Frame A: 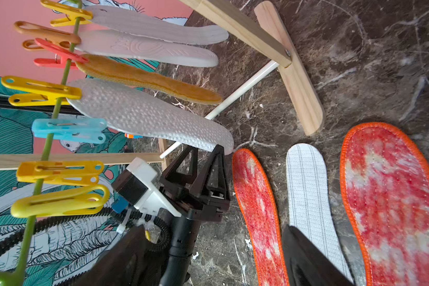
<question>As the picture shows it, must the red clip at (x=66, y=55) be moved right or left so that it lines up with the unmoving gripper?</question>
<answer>right</answer>
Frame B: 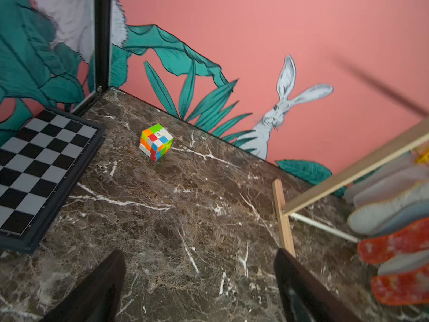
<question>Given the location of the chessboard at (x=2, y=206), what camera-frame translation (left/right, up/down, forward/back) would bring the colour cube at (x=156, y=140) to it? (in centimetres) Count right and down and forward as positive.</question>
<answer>(-18.8, 10.4, -16.5)</answer>
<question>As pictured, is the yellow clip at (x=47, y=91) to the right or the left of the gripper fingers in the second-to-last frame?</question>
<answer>left</answer>
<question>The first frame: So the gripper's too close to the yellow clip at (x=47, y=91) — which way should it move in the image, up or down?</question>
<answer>down</answer>
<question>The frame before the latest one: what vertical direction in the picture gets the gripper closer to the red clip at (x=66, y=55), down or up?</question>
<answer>up</answer>
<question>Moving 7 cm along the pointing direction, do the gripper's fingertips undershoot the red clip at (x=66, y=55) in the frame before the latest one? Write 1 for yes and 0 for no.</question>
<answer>1</answer>
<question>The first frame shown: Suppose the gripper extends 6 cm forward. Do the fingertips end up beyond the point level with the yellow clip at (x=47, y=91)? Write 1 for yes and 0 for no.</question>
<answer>0</answer>
